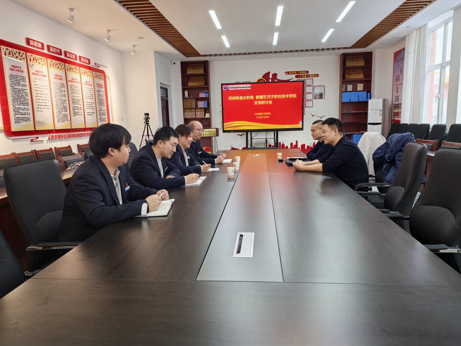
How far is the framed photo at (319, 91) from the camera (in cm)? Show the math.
Edges: (319, 85), (319, 99)
Actual size ~ 39.0 cm
Size in the image = 99 - 85 = 14 px
Focal length ~ 320 px
Distance = focal length * actual size / size in the image = 320 * 39.0 / 14 = 891.4 cm
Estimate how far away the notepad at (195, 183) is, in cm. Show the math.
Edges: (185, 186), (206, 176)
Actual size ~ 20.1 cm
Size in the image = sqrt((206 - 185)**2 + (186 - 176)**2) = 23 px
Distance = focal length * actual size / size in the image = 320 * 20.1 / 23 = 279.7 cm
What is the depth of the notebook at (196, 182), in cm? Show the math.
Edges: (185, 186), (206, 176)
Actual size ~ 20.1 cm
Size in the image = sqrt((206 - 185)**2 + (186 - 176)**2) = 23 px
Distance = focal length * actual size / size in the image = 320 * 20.1 / 23 = 279.7 cm
